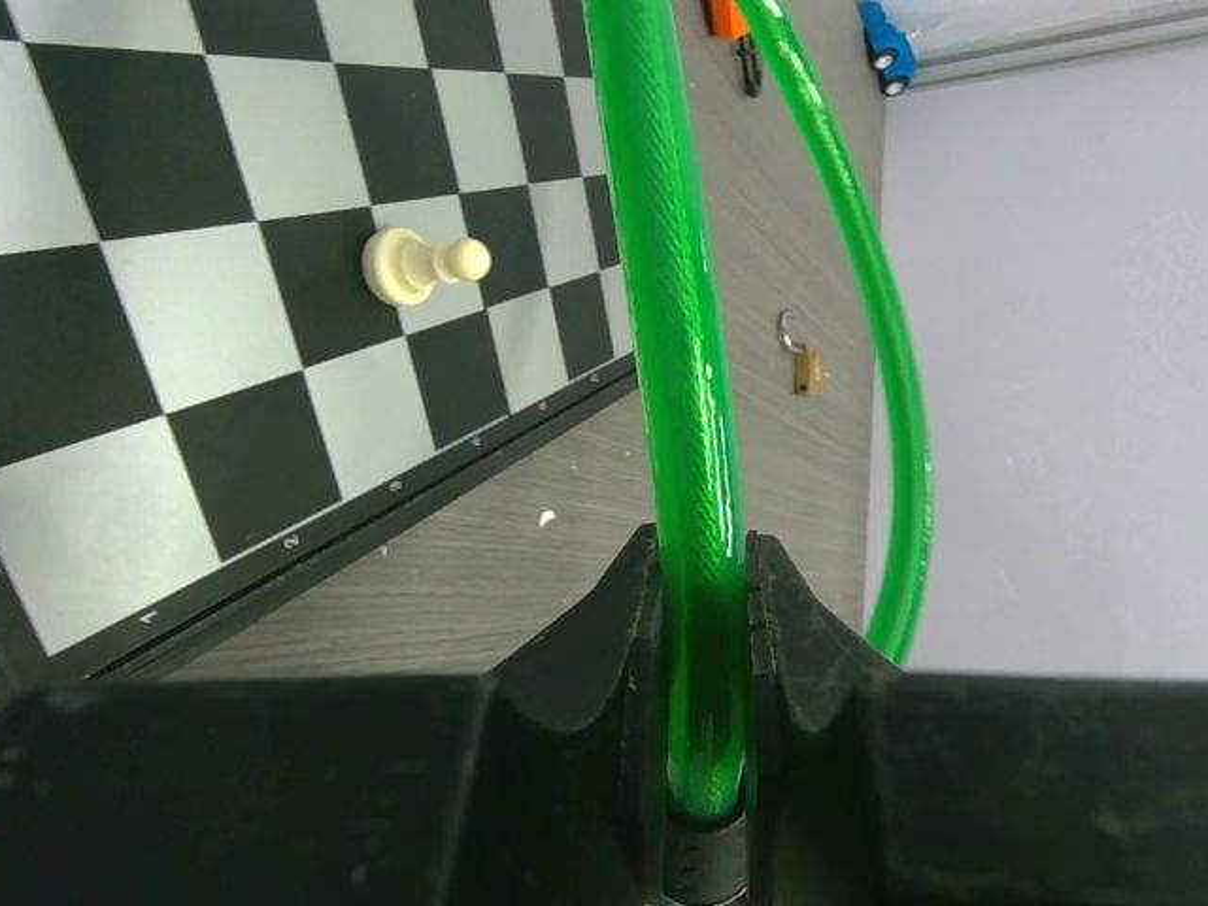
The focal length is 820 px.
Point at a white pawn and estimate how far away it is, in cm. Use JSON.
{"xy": [408, 265], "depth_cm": 21.4}
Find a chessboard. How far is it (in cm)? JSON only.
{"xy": [197, 419], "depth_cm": 17.5}
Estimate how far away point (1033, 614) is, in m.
0.746
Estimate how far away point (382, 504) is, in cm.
22.2
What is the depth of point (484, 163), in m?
0.258
